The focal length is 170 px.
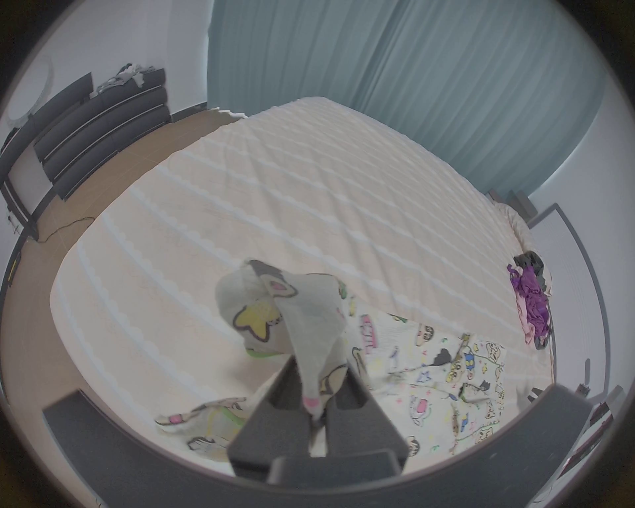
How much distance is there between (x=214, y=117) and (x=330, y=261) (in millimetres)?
1995

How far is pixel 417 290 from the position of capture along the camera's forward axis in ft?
0.931

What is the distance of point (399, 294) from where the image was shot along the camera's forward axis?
0.879 feet

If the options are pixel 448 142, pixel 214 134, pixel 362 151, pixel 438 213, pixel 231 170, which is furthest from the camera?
pixel 448 142

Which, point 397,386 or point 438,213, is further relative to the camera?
point 438,213

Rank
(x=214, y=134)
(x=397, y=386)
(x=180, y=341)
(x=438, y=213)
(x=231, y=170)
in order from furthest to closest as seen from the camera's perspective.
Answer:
1. (x=438, y=213)
2. (x=214, y=134)
3. (x=231, y=170)
4. (x=397, y=386)
5. (x=180, y=341)

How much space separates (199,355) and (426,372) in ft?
0.989

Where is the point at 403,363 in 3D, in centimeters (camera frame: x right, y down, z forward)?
(11.8, 14.9, 19.3)

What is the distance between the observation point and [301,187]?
33.3 centimetres

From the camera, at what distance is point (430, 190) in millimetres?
527

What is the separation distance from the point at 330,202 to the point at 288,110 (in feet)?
1.907

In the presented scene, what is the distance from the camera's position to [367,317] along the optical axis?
215 millimetres

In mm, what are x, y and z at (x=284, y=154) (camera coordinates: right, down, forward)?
(-80, -246, 383)

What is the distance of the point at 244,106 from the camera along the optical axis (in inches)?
48.83

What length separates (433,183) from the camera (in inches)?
22.83

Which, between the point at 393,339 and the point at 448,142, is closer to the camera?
the point at 393,339

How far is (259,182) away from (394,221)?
11.76 inches

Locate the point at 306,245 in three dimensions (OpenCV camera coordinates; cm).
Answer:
(-1.5, -1.3, 26.6)

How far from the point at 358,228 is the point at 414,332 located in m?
0.203

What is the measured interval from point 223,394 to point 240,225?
0.228m

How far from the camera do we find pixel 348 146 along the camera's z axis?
506 mm

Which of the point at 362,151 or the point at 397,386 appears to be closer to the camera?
the point at 397,386

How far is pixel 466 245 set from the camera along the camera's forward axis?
42.5 centimetres
